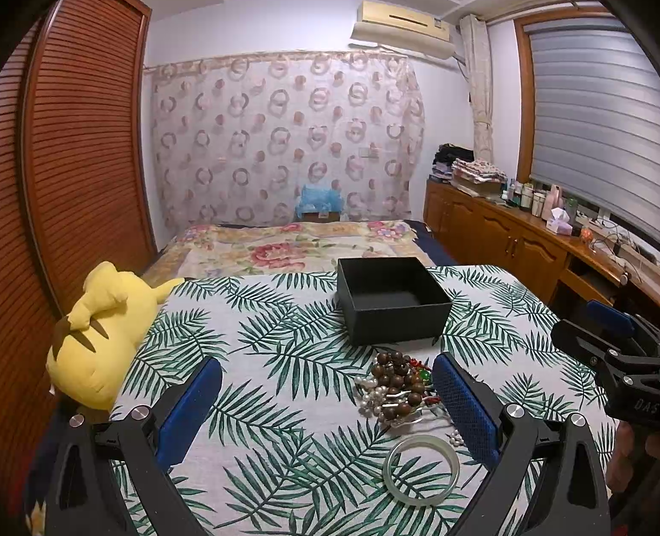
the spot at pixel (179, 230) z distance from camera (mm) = 2062
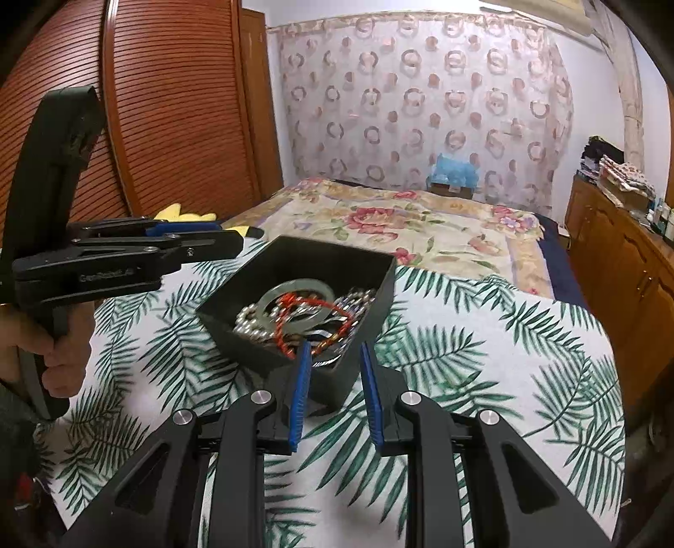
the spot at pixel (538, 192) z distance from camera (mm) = 1386
